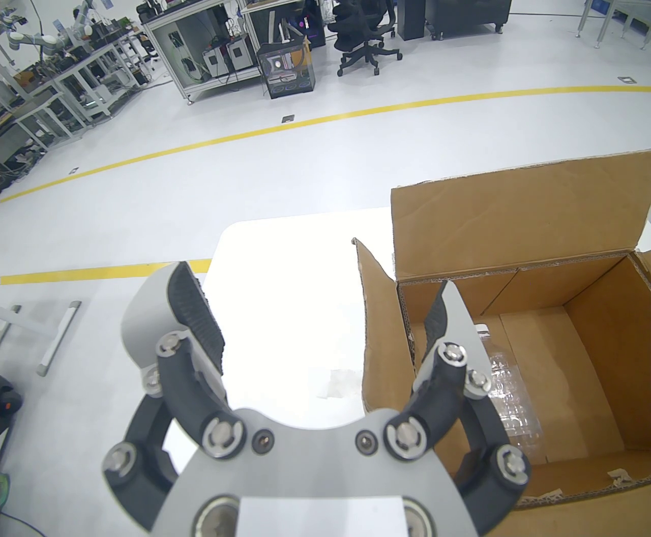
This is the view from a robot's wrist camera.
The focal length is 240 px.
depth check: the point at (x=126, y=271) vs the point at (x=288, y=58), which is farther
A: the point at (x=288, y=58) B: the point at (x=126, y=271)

A

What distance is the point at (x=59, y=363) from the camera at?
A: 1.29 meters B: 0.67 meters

A

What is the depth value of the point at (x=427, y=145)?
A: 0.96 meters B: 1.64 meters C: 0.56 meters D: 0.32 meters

B

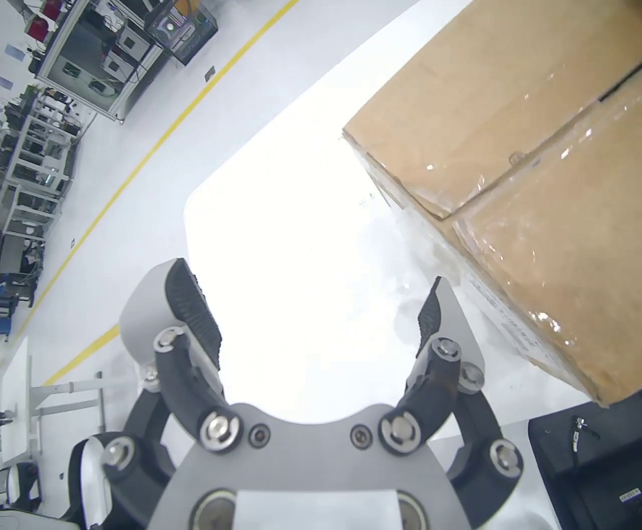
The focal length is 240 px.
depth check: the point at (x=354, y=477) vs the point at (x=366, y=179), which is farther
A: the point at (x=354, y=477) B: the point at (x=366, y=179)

B

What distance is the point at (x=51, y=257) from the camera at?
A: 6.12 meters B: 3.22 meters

B

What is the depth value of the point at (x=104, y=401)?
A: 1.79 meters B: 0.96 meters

A

